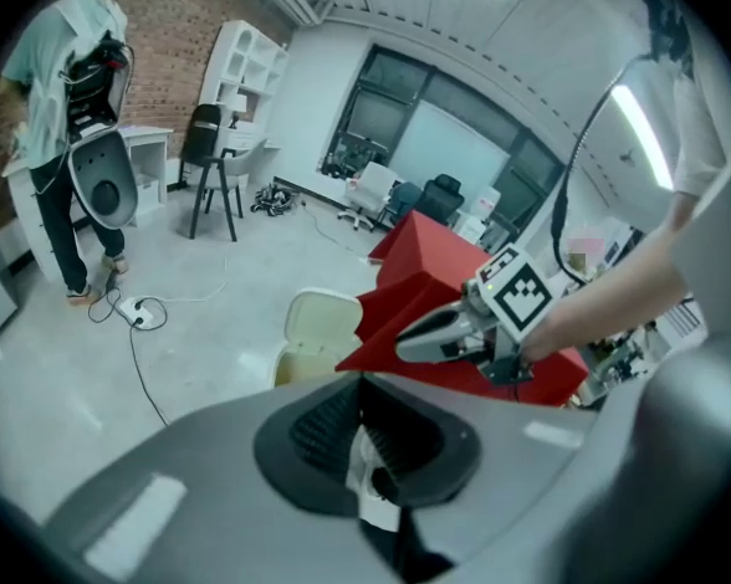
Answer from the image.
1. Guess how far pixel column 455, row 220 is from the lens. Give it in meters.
2.801 meters.
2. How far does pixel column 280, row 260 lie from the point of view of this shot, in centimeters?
134.9 centimeters.
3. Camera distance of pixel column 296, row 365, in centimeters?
62.6 centimeters.
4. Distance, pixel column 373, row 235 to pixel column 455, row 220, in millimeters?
1456 millimeters.
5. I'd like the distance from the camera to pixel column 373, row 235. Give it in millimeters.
2505 millimeters.
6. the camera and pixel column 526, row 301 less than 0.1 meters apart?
No.
